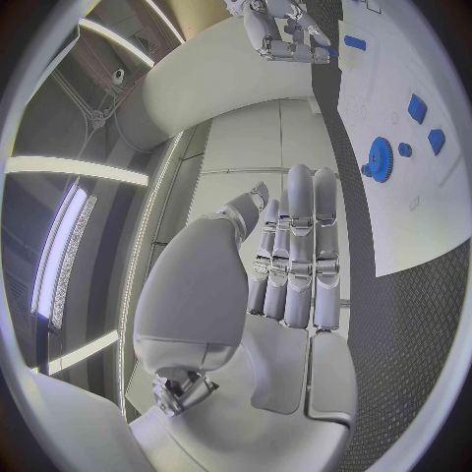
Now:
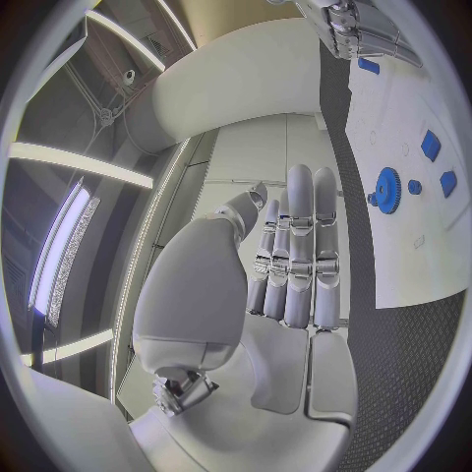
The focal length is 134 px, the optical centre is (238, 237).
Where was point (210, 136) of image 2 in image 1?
[203, 127]
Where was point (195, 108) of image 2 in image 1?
[186, 101]
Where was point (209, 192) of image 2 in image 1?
[205, 183]
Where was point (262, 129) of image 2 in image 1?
[255, 116]
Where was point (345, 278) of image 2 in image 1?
[345, 259]
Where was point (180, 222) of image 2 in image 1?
[178, 217]
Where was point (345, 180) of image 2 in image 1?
[340, 157]
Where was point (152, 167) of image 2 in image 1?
[147, 164]
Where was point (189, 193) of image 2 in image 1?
[185, 187]
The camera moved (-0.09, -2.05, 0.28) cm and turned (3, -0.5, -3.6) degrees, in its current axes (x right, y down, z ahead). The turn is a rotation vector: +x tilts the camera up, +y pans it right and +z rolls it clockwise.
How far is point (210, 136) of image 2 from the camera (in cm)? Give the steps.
Same point in image 1: (203, 127)
Lens distortion: too large to triangulate
Estimated depth: about 227.3 cm
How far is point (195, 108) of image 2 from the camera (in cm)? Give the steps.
Same point in image 1: (186, 101)
Lens distortion: too large to triangulate
Estimated depth: about 120.8 cm
